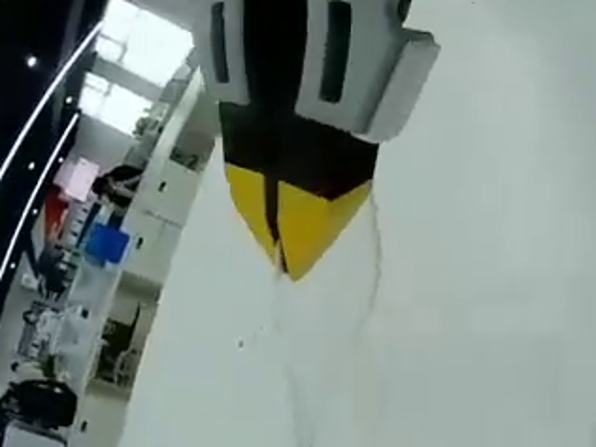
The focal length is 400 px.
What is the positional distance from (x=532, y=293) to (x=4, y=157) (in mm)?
5496

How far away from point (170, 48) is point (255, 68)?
212.01 inches

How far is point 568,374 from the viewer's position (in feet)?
0.68

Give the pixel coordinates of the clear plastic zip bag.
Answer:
(325, 361)

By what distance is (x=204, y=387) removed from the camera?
62.0cm

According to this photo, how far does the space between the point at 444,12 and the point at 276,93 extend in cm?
55.5

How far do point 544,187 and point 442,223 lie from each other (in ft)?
0.36

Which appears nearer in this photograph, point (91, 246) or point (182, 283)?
point (182, 283)

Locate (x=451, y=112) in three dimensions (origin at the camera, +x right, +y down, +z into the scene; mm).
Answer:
(176, -133, 427)

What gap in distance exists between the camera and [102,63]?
16.139 feet

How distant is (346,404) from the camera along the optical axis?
14.17 inches

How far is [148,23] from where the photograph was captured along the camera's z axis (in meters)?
4.38

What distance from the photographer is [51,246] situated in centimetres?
486.2

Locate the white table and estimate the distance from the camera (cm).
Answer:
(576, 255), 24.1 cm

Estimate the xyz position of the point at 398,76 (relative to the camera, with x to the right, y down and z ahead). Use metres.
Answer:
(0.024, -0.037, 0.092)

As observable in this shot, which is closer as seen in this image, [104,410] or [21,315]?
[104,410]

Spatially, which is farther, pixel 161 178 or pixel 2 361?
pixel 2 361

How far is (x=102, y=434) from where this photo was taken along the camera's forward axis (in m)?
1.76

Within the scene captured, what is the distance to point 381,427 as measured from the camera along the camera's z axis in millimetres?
311
